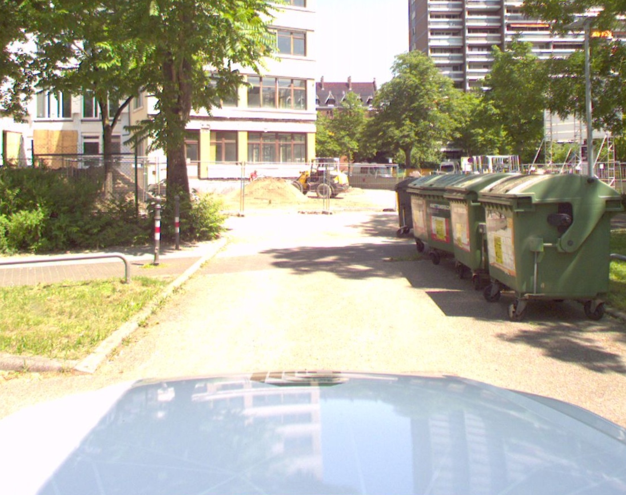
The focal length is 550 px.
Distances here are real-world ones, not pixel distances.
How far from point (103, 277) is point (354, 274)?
359cm

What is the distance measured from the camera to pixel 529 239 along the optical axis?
559cm

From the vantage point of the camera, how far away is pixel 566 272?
5.65 m

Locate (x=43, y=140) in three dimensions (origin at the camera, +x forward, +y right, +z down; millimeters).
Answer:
(41779, -21183, -8191)

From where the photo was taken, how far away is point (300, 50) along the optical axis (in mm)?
43564

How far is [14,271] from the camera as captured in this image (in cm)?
834

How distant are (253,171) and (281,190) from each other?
16.0 ft

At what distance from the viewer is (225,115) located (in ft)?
129

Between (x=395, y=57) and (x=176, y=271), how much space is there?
154 ft

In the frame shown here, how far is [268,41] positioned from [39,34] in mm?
4773

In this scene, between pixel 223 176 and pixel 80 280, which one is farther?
pixel 223 176

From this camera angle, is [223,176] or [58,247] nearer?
[58,247]

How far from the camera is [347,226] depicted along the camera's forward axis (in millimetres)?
16664

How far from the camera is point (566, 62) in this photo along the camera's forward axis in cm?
1482

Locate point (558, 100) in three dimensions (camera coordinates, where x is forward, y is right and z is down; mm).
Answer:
(15170, 6728, -4013)

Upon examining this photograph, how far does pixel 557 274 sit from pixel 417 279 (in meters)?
2.47

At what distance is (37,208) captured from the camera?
10.5 metres

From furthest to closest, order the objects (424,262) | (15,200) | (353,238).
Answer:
(353,238) > (15,200) > (424,262)

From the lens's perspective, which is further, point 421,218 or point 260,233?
point 260,233

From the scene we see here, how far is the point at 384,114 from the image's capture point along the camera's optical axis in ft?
183

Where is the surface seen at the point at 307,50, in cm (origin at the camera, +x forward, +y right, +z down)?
(4193, -48, -1533)

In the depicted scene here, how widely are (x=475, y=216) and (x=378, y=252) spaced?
3.62 meters

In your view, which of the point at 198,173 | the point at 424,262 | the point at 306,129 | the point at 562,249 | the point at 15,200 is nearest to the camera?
the point at 562,249
